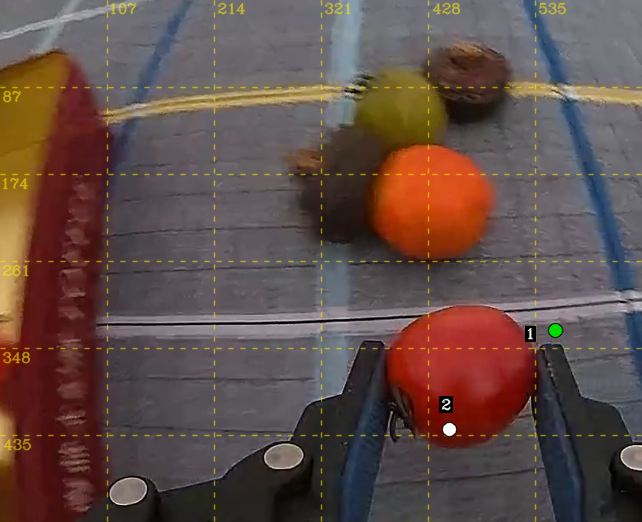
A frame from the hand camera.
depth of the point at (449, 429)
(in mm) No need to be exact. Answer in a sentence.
The point at (449, 429) sits about 105 mm away.
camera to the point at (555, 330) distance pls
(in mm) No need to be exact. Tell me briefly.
Approximately 158 mm.
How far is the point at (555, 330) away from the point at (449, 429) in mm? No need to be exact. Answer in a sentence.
It comes to 74 mm.
